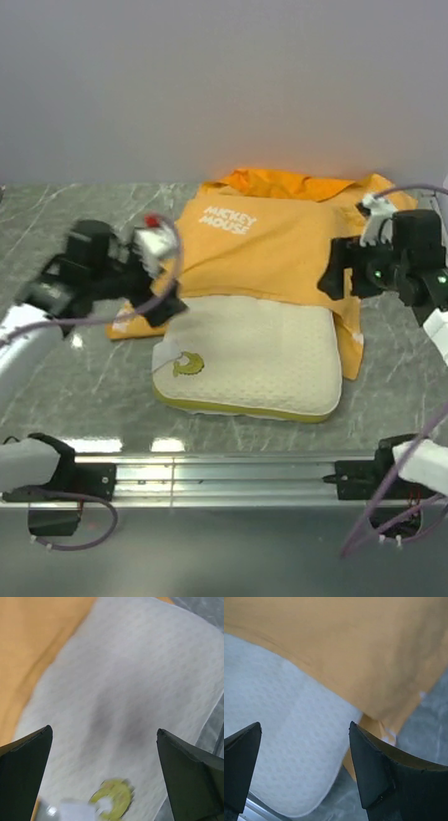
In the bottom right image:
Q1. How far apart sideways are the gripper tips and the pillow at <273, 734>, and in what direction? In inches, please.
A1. left: 2.2

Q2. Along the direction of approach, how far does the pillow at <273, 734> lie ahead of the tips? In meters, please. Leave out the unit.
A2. 0.080

